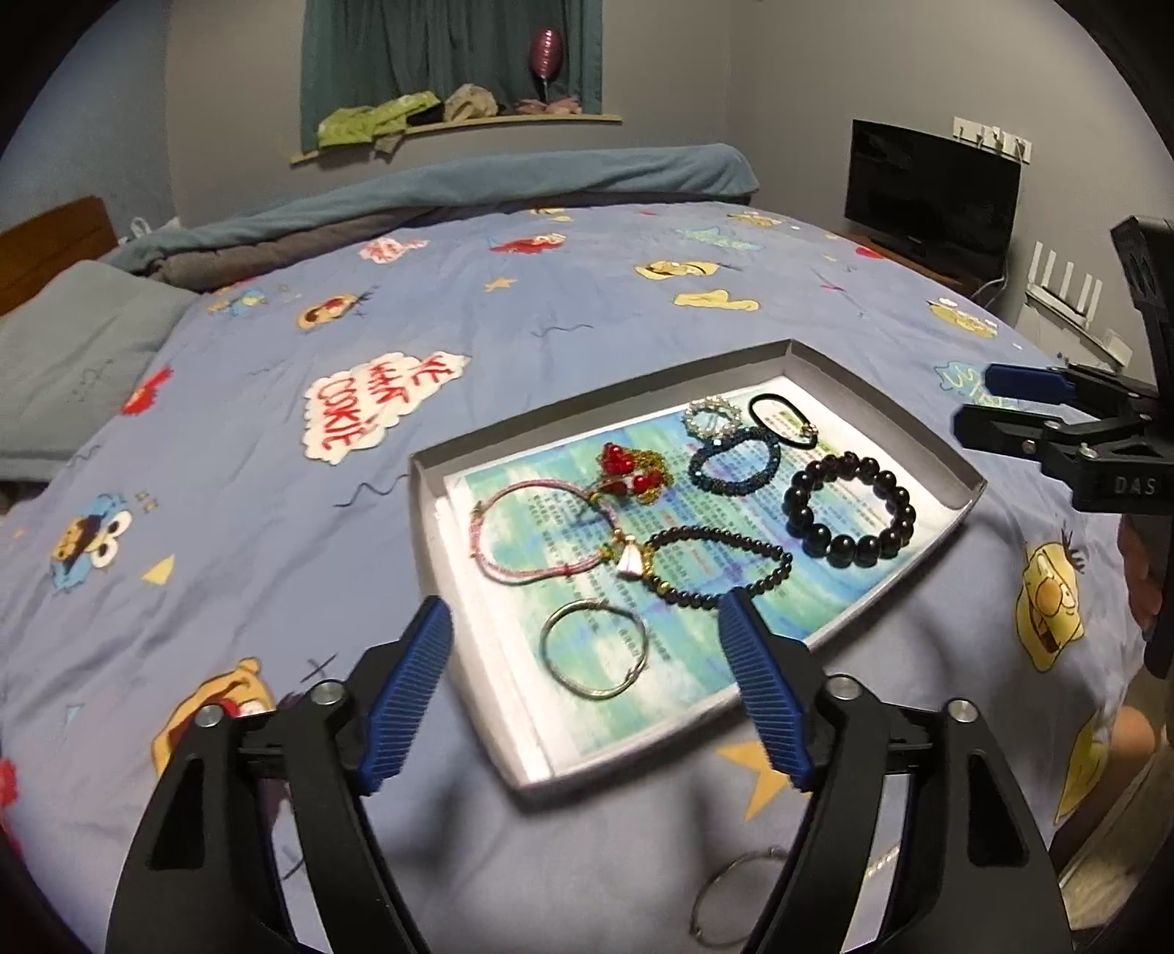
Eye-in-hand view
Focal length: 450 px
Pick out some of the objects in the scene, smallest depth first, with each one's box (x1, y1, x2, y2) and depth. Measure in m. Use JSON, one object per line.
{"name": "gray cardboard box lid", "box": [410, 340, 986, 793], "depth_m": 0.160}
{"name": "black bead bracelet", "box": [641, 525, 793, 610], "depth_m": 0.203}
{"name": "black bead bracelet", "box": [783, 452, 916, 567], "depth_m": 0.210}
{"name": "pink bracelet", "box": [469, 478, 643, 584], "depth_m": 0.221}
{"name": "red bead bracelet", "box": [591, 443, 674, 505], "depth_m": 0.254}
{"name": "black bead bracelet", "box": [688, 427, 781, 496], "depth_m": 0.276}
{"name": "silver bangle", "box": [683, 396, 743, 441], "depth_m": 0.304}

